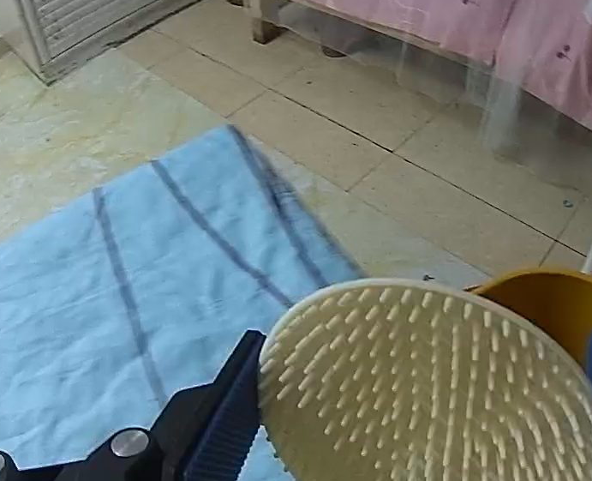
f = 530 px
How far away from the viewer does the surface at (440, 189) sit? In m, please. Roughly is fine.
1.29 metres
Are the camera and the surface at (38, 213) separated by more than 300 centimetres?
no
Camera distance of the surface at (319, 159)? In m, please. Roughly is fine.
1.41 metres
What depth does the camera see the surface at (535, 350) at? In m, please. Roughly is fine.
0.09 metres
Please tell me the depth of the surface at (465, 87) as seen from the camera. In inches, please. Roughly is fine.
51 inches
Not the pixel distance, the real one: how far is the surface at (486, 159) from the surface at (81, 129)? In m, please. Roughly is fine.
1.29 metres
